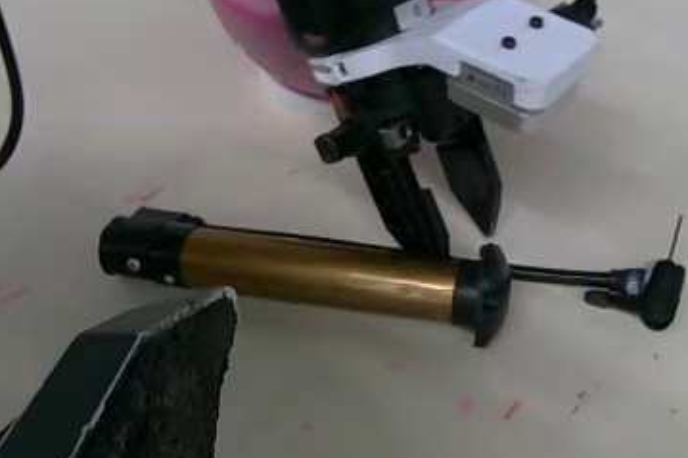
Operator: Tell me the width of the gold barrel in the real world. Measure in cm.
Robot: About 2.7 centimeters.
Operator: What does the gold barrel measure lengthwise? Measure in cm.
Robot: About 12.4 centimeters.
